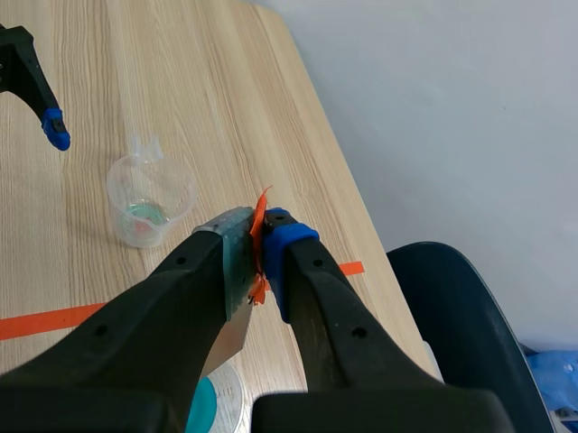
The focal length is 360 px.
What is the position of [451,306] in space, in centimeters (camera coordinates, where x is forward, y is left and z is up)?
(59.1, -26.3, -15.4)

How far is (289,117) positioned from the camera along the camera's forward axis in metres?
0.685

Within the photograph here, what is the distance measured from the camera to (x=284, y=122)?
2.206 feet

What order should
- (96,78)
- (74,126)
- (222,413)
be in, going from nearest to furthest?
(222,413), (74,126), (96,78)

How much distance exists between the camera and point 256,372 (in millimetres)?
428

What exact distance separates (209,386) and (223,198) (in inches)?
10.21

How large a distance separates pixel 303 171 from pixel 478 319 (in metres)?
0.381

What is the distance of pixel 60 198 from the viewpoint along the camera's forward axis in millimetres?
419

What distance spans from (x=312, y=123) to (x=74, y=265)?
0.491m

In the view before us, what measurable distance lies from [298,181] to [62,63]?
0.396 m

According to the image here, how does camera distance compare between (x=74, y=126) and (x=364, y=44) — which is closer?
(x=74, y=126)

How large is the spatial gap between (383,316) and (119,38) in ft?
2.060

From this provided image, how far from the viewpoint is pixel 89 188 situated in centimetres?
44.0

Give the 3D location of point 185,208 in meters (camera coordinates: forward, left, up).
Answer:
(0.407, 0.126, 0.007)

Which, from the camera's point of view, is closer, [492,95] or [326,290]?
[326,290]

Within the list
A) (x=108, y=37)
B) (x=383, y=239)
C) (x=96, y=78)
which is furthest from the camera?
(x=383, y=239)

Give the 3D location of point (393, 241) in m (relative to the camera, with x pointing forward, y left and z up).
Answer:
(1.394, -0.388, -0.105)

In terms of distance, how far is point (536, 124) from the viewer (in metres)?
0.884

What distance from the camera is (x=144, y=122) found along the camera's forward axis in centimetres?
52.6

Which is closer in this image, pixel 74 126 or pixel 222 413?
pixel 222 413

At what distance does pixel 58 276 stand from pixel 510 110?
1000mm

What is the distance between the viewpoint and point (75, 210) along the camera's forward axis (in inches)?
16.51

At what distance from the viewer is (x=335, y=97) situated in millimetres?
986
